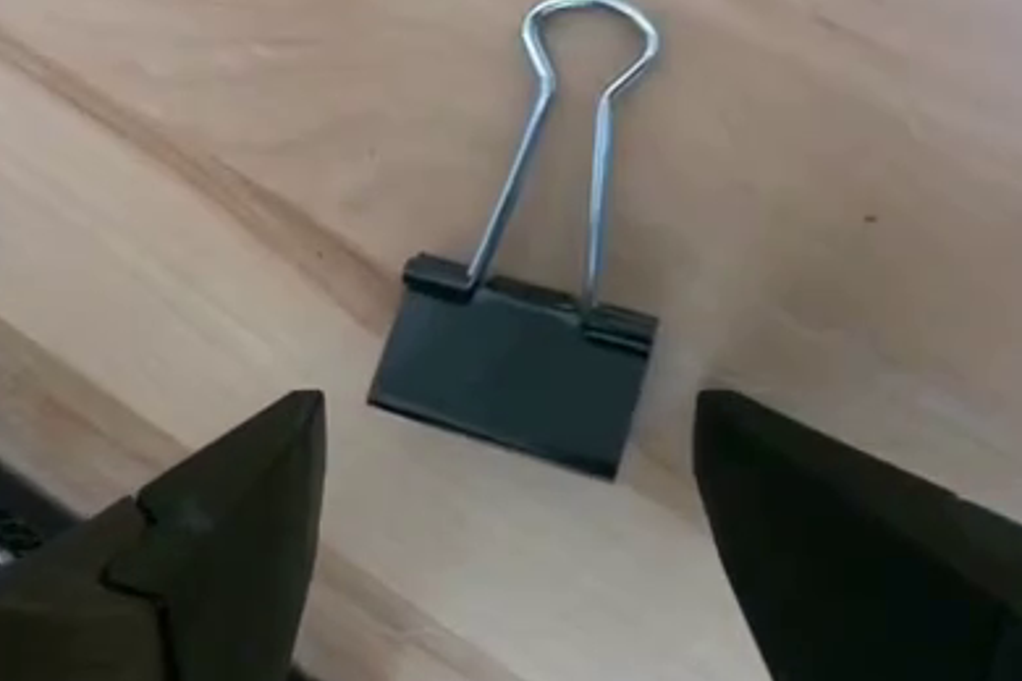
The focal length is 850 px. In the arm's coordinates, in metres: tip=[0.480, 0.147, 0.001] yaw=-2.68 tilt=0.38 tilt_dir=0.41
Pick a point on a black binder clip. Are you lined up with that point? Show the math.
Black binder clip: pixel (514, 357)
Spot straight below the gripper: (510, 422)
Error right in the image ≈ 0.000 m
Error up in the image ≈ 0.010 m
Image right, in the arm's axes = (cos(yaw), sin(yaw)) = (cos(-2.68), sin(-2.68)) = (-0.895, -0.445)
Image up, in the arm's axes = (-sin(yaw), cos(yaw)) = (0.445, -0.895)
Move = error right * image right + error up * image up = 0.000 * (-0.895, -0.445) + 0.010 * (0.445, -0.895) = (0.004, -0.009) m
Target = tip + move = (0.480, 0.147) + (0.004, -0.009) = (0.484, 0.138) m
Distance to move = sqrt(0.004^2 + (-0.009)^2) = 0.010 m
Lined up (within 0.02 m)? 0.010 < 0.02, so yes
